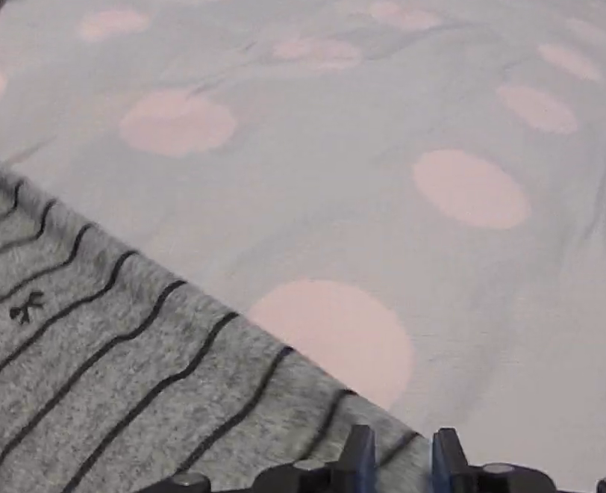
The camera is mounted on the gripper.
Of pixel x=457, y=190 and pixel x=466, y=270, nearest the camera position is pixel x=466, y=270.
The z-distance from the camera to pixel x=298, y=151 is 31.9 centimetres.
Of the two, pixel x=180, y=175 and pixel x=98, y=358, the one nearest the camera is pixel x=98, y=358.
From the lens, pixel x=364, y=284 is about 25.9 centimetres away.
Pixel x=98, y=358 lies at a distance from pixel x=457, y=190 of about 21.5 centimetres.
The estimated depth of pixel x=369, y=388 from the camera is 22.1 centimetres.
